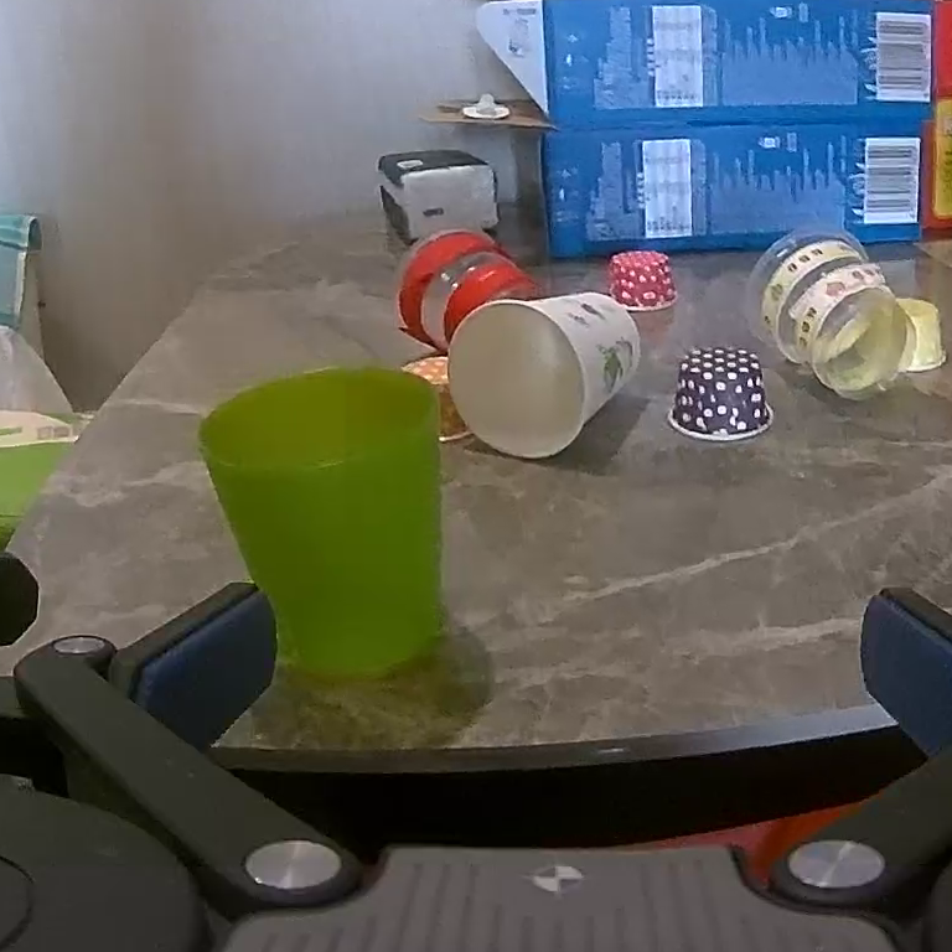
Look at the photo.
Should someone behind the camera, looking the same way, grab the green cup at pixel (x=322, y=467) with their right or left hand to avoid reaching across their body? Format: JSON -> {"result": "left"}
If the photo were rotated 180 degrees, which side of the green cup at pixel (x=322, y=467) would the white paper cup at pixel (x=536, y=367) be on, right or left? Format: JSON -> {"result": "left"}
